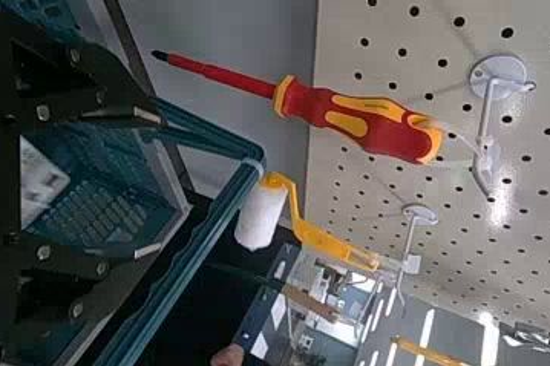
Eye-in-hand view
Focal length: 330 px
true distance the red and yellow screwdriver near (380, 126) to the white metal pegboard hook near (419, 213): 20.5 cm
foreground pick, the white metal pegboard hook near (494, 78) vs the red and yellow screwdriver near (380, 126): The red and yellow screwdriver
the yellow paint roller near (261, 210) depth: 34.9 cm
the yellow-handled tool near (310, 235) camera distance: 34.1 cm
